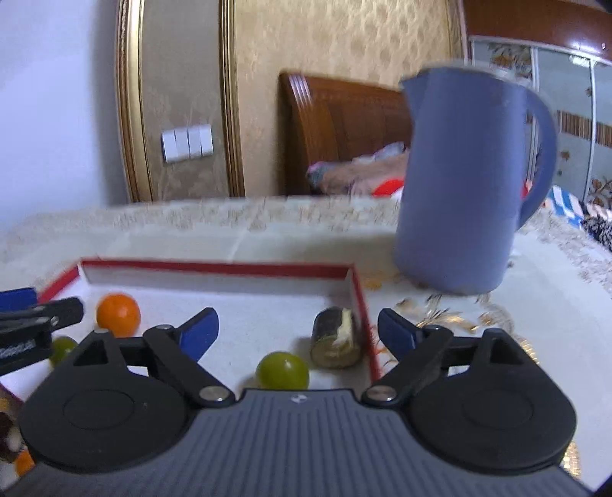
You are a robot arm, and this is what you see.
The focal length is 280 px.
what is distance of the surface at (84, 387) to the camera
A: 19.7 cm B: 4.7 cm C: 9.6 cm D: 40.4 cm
B

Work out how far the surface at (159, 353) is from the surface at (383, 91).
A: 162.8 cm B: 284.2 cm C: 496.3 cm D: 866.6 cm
A

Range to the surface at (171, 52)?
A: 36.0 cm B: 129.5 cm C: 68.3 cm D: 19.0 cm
C

